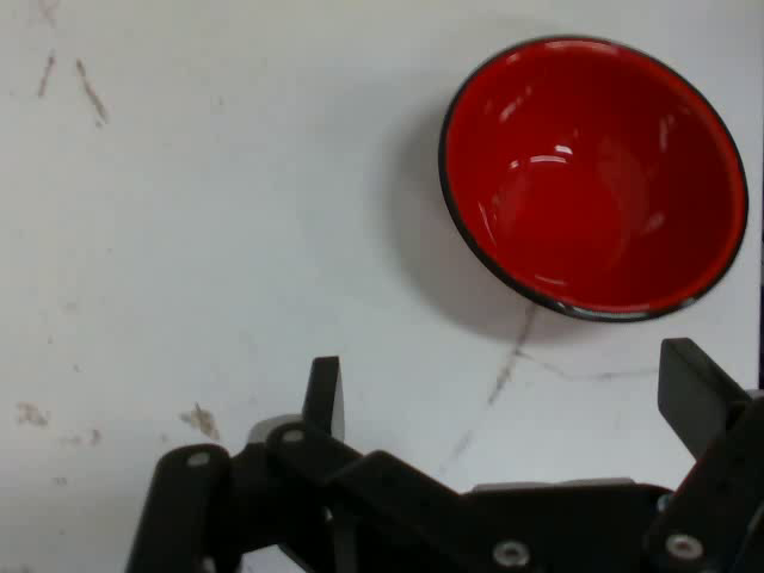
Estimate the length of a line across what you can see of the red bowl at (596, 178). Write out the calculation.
Real size ≈ 15.5 cm
Edge pixels: (480, 67), (706, 293)
Size in pixels = √((706 - 480)² + (293 - 67)²) = 320 px
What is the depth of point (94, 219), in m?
0.38
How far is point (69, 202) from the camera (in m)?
0.39
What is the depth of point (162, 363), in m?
0.36
